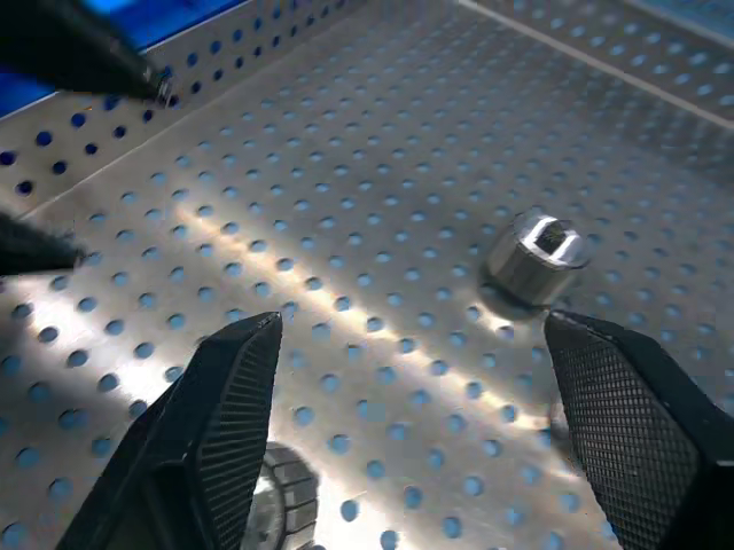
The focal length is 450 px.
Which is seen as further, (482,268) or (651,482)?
(482,268)

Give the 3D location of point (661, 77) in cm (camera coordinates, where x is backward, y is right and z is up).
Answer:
(-32.3, 21.9, 14.2)

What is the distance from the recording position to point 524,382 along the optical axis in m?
0.189

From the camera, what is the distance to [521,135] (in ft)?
0.930

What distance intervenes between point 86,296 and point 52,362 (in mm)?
29

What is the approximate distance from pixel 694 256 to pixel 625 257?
44mm

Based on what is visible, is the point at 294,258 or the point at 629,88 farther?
the point at 629,88

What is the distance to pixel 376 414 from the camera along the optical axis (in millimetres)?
173

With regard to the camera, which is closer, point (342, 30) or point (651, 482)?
point (651, 482)

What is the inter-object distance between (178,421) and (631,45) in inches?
15.25

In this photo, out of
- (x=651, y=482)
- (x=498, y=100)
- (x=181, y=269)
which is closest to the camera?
(x=651, y=482)

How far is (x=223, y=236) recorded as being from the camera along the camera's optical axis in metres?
0.208

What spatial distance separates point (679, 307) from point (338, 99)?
21.8 centimetres

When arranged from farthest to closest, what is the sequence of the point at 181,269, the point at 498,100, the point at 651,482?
the point at 498,100 > the point at 181,269 > the point at 651,482

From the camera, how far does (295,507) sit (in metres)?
0.142

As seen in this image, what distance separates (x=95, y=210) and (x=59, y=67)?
9.8cm

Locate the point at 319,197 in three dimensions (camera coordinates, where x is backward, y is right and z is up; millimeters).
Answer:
(-229, -20, 38)

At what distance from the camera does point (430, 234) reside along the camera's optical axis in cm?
22.6

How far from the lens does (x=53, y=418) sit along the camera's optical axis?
15.6cm

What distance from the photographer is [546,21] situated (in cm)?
34.1

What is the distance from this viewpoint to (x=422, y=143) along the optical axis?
10.34 inches

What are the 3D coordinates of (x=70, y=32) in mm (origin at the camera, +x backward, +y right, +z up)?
(-112, -72, 60)

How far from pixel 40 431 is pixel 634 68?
41.2 centimetres
